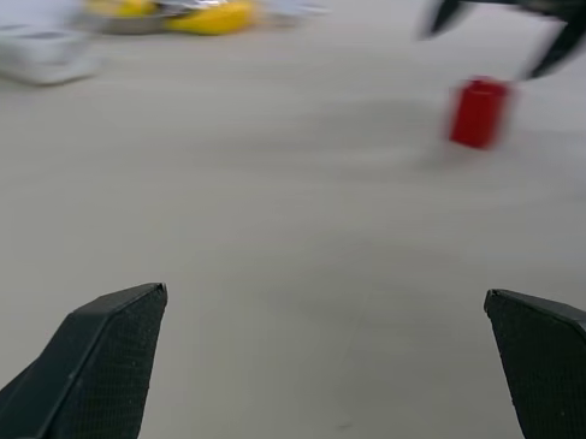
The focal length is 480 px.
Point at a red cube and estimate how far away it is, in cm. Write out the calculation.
Position in the image: (483, 98)
Endpoints: (472, 147), (487, 77)
Apparent size = √((487 - 472)² + (147 - 77)²) = 72 px
Real size ≈ 4.7 cm
Distance from the camera = focal length × real size / apparent size = 480 × 4.7 / 72 = 31.3 cm
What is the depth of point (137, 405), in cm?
8.3
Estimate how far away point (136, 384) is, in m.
0.083
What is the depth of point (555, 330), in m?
0.077
